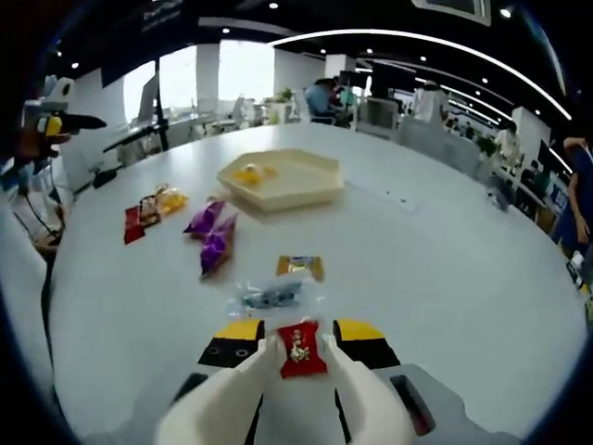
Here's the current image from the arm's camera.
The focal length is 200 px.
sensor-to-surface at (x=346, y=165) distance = 436 mm
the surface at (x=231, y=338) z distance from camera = 76 mm
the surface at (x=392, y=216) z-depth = 276 mm
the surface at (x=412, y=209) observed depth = 301 mm
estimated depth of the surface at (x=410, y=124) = 756 mm
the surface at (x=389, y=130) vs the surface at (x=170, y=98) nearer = the surface at (x=389, y=130)
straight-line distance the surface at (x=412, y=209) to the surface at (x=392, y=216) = 62 mm
